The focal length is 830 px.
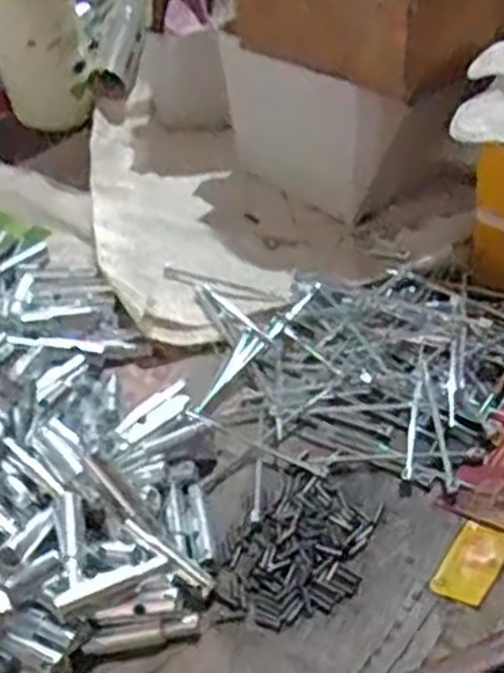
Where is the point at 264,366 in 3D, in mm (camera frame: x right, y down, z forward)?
(9, 19, 490)

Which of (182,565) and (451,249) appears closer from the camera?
(182,565)

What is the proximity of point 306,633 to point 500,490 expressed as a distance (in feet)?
0.394

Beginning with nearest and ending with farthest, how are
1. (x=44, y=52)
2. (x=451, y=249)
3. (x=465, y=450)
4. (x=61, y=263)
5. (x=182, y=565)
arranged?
(x=182, y=565) → (x=465, y=450) → (x=451, y=249) → (x=61, y=263) → (x=44, y=52)

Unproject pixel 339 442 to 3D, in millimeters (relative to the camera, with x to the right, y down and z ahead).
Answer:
(46, 56, 433)

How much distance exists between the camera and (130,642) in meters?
0.352

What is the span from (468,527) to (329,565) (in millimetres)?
68

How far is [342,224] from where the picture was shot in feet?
1.940

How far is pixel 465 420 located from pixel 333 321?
107 mm

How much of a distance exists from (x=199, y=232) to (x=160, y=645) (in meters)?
0.311

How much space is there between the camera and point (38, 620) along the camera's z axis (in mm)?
342

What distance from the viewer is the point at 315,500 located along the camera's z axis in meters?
0.401

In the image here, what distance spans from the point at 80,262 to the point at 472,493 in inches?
12.63

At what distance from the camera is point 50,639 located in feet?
1.093

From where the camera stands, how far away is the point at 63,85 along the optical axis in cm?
70.8

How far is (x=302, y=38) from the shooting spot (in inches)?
21.21

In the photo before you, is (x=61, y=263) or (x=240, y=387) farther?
(x=61, y=263)

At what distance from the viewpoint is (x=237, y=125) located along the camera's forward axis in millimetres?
641

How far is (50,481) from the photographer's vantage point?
1.310 feet

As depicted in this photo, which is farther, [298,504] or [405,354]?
[405,354]

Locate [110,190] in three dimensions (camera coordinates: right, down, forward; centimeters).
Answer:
(-9.7, -10.0, 64.8)

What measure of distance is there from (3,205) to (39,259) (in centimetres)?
7.8

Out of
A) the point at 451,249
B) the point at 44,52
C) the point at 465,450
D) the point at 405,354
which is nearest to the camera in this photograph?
the point at 465,450
